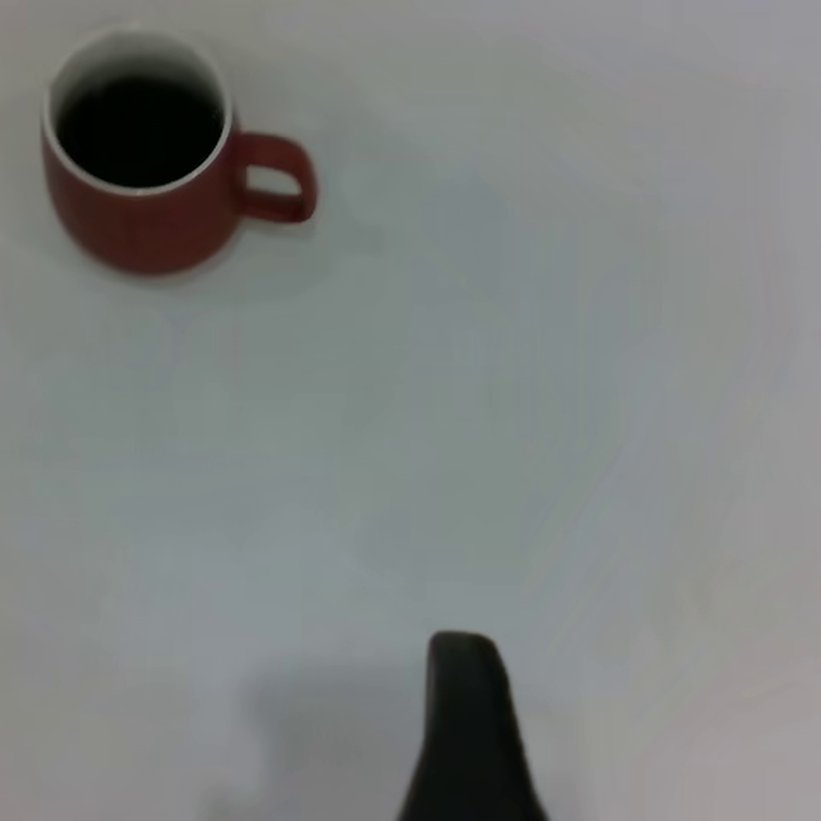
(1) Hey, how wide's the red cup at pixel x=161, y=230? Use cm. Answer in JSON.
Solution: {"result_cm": 10.9}
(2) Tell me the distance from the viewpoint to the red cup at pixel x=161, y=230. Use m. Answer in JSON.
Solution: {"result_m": 0.472}
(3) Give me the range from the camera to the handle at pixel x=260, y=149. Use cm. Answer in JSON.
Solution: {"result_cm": 47.9}
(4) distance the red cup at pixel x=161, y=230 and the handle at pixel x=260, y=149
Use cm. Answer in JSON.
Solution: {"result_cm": 5.9}
